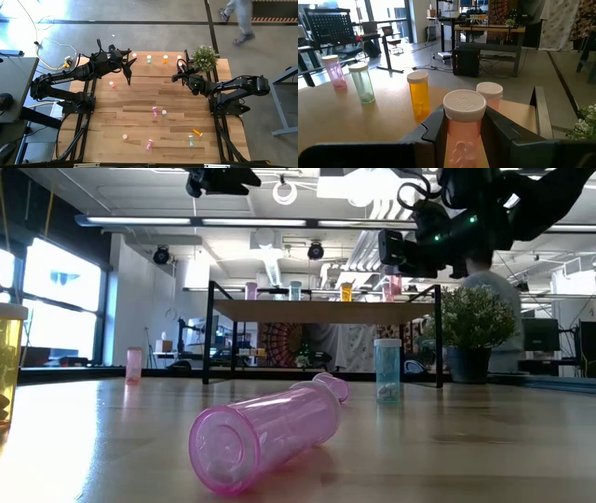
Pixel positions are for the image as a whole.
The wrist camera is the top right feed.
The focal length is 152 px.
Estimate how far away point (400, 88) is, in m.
0.294
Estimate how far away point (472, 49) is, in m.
2.656
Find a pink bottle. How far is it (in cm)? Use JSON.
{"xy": [334, 70], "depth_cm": 27.8}
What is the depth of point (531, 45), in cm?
418.7
